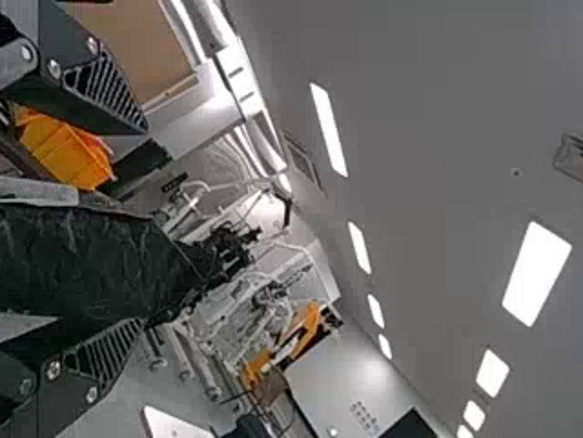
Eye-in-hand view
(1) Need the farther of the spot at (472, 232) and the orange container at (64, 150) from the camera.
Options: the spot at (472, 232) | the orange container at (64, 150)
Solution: the spot at (472, 232)
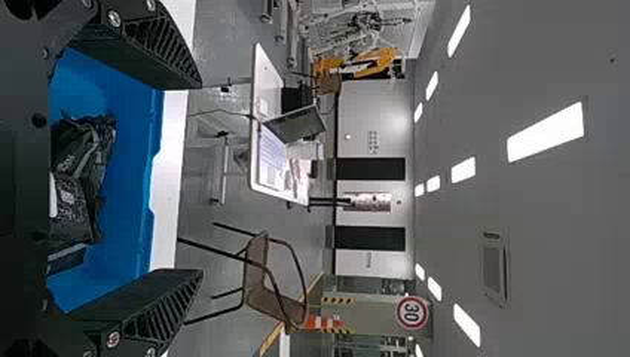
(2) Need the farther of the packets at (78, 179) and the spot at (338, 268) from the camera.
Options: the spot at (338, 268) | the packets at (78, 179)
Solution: the spot at (338, 268)
